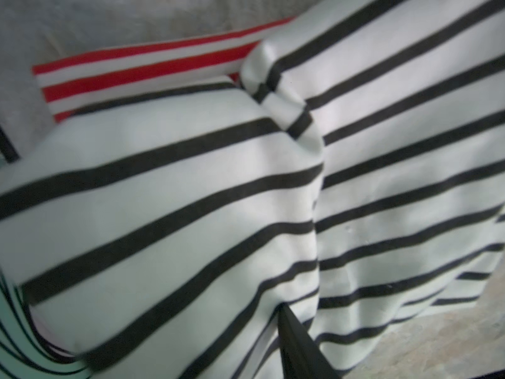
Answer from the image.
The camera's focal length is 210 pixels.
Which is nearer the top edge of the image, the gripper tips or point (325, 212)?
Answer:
point (325, 212)
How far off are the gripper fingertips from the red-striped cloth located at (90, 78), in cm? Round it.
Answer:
11 centimeters
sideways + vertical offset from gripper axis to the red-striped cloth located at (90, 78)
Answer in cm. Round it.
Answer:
6 centimeters to the left, 9 centimeters up
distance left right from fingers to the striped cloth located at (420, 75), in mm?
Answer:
63 millimeters to the right
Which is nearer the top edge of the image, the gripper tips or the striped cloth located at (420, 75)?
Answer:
the striped cloth located at (420, 75)
